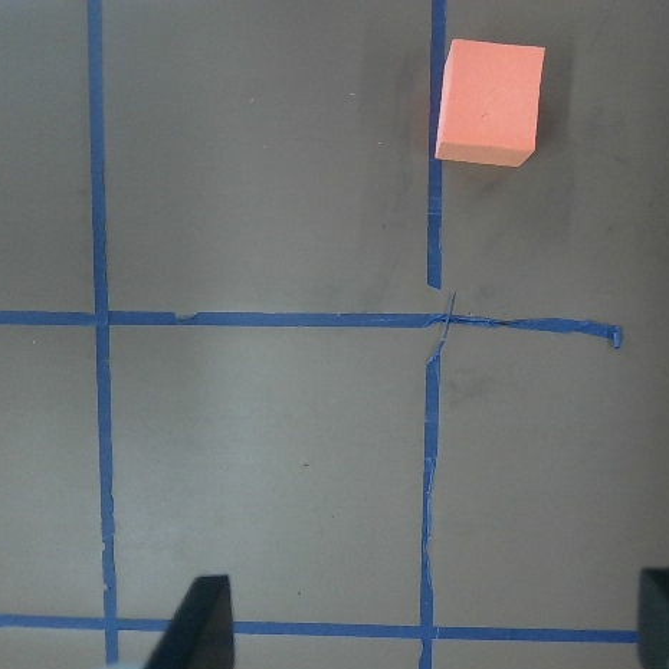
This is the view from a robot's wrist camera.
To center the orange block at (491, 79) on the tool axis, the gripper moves 5.3 cm to the right and 19.6 cm up.
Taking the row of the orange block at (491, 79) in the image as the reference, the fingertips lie below it.
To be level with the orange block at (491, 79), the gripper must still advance 27.4 cm.
